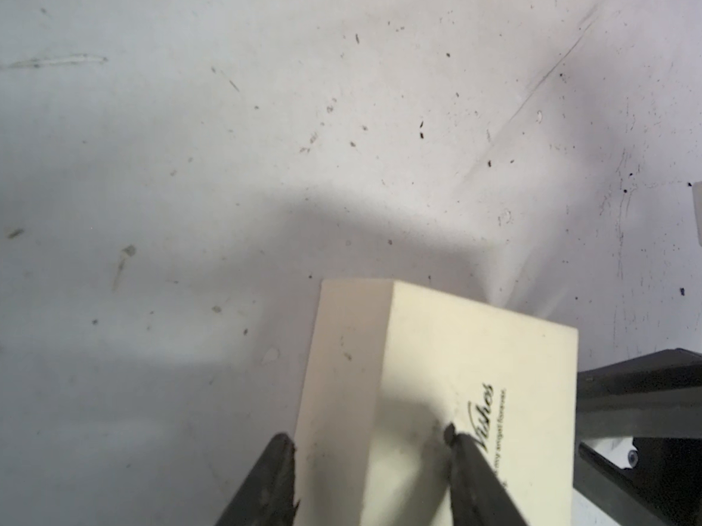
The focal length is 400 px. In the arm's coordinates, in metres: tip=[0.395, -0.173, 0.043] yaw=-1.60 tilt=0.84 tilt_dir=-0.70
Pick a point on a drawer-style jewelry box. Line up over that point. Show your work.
Drawer-style jewelry box: at (462, 360)
Where the gripper would land: (375, 456)
Offset right in the picture ≈ 0.020 m
Offset up in the picture ≈ 0.020 m
Picture right, in the arm's axes = (cos(yaw), sin(yaw)) = (cos(-1.60), sin(-1.60)) = (-0.029, -1.000)
Picture up, in the arm's axes = (-sin(yaw), cos(yaw)) = (1.000, -0.029)
Move = offset right × picture right + offset up × picture up = 0.020 × (-0.029, -1.000) + 0.020 × (1.000, -0.029) = (0.019, -0.021) m
New position = tip + move = (0.395, -0.173) + (0.019, -0.021) = (0.414, -0.194) m
Distance to move = √(0.019² + (-0.021)²) = 0.028 m
Lined up before the move (within 0.02 m)? 0.028 ≥ 0.02, so no
